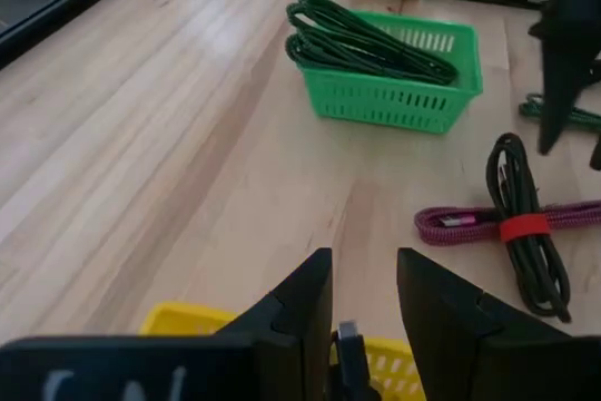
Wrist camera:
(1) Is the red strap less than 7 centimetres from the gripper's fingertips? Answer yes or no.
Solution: no
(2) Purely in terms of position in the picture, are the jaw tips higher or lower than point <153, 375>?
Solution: higher
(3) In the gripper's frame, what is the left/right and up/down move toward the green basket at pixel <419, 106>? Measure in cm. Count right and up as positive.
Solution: 6.1, 2.9
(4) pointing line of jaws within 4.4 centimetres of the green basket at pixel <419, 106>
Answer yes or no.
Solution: no
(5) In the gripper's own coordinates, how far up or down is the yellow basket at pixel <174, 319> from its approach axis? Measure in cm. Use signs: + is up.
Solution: -5.4
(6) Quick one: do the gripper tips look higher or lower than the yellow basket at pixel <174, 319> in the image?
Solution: higher
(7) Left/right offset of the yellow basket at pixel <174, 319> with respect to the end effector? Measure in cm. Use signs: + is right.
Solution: -8.6
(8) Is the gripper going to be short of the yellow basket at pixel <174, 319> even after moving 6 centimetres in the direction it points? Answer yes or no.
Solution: no
